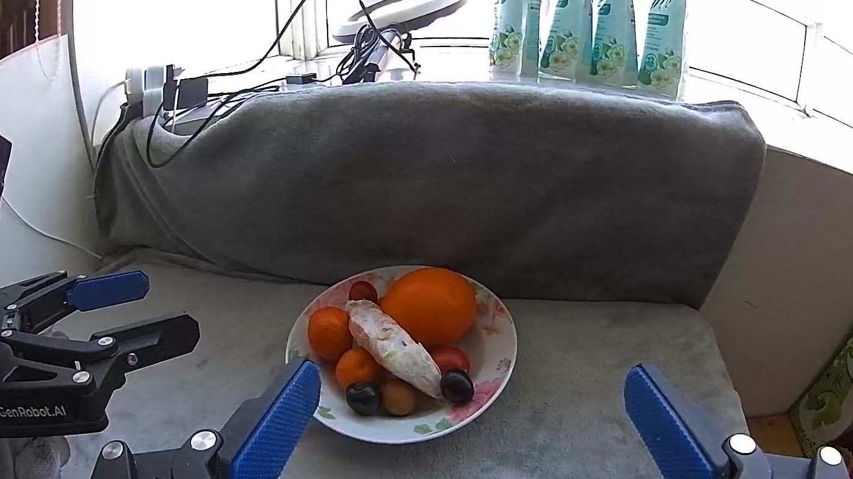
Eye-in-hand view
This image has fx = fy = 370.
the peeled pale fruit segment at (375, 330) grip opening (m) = 0.03
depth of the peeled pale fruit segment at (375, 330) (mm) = 245
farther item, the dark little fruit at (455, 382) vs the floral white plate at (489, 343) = floral white plate
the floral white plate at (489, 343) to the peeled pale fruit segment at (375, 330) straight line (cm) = 9
